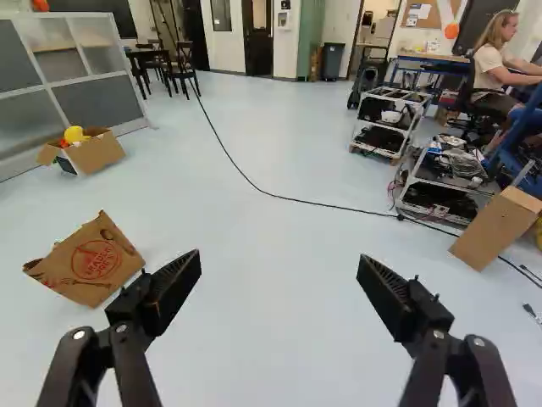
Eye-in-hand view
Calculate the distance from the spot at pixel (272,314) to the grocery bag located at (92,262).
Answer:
Approximately 3.0 ft.
